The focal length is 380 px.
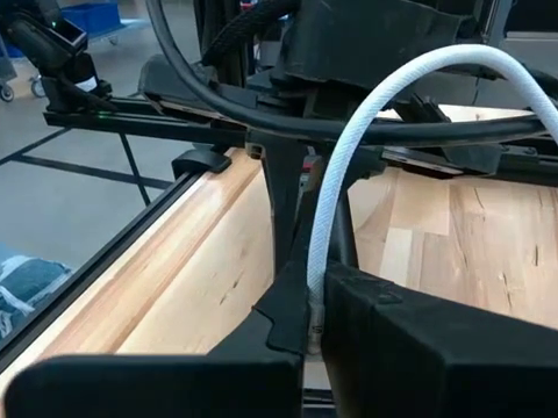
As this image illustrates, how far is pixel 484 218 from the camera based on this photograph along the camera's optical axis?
300 mm

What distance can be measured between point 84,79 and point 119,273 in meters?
0.340

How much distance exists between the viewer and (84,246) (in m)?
1.410

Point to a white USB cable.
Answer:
(406, 81)

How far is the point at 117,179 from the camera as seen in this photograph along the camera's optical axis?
182.1 centimetres

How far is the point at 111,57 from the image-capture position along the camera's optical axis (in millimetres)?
3500

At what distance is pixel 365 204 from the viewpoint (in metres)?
0.325

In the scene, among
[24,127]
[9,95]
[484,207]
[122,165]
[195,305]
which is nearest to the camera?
[195,305]

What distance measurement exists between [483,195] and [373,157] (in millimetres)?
188

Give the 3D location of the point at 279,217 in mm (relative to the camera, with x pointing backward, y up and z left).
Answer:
(-197, -5, 0)

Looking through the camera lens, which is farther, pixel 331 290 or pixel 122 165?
pixel 122 165

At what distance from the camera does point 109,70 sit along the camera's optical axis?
316.2cm

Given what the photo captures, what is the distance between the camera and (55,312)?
0.239 meters

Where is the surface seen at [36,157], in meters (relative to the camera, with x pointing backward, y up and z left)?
(-2.056, 0.290, 1.359)

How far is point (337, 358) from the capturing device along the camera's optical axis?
0.271 feet

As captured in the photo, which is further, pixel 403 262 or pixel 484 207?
pixel 484 207

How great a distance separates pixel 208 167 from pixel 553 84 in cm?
30.3

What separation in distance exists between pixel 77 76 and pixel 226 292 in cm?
39.2
